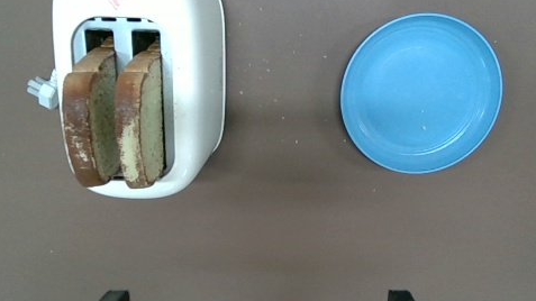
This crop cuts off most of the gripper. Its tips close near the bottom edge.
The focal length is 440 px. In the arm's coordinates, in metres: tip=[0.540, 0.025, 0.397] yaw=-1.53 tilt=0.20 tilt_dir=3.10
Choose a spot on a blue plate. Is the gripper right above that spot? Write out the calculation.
Blue plate: pixel (423, 79)
Going straight down, the gripper lands at: (285, 92)
Error right in the image ≈ 0.174 m
Error up in the image ≈ 0.016 m
Image right, in the arm's axes = (cos(yaw), sin(yaw)) = (cos(-1.53), sin(-1.53)) = (0.041, -0.999)
Image up, in the arm's axes = (-sin(yaw), cos(yaw)) = (0.999, 0.041)
Move = error right · image right + error up · image up = 0.174 · (0.041, -0.999) + 0.016 · (0.999, 0.041) = (0.023, -0.173) m
New position = tip + move = (0.540, 0.025) + (0.023, -0.173) = (0.563, -0.148) m
Distance to move = √(0.023² + (-0.173)²) = 0.175 m
Lined up (within 0.02 m)? 0.175 ≥ 0.02, so no
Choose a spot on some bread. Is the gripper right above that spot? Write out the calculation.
Bread: pixel (88, 88)
Going straight down, the gripper lands at: (285, 92)
Error right in the image ≈ -0.144 m
Error up in the image ≈ 0.049 m
Image right, in the arm's axes = (cos(yaw), sin(yaw)) = (cos(-1.53), sin(-1.53)) = (0.041, -0.999)
Image up, in the arm's axes = (-sin(yaw), cos(yaw)) = (0.999, 0.041)
Move = error right · image right + error up · image up = -0.144 · (0.041, -0.999) + 0.049 · (0.999, 0.041) = (0.043, 0.146) m
New position = tip + move = (0.540, 0.025) + (0.043, 0.146) = (0.583, 0.171) m
Distance to move = √(0.043² + 0.146²) = 0.152 m
Lined up (within 0.02 m)? 0.152 ≥ 0.02, so no
